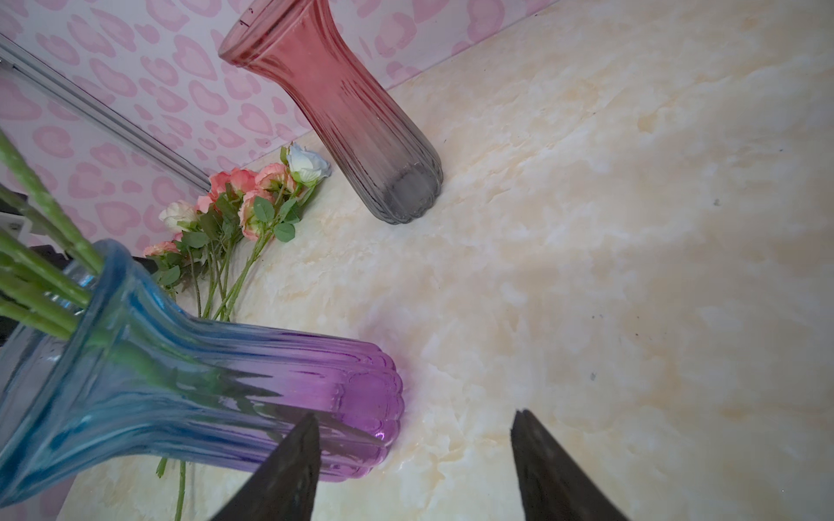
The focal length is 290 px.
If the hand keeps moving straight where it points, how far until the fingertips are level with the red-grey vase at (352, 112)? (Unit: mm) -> around 221 millimetres
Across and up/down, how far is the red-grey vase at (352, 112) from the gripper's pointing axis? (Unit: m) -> left: 0.051 metres, then up: 0.081 metres
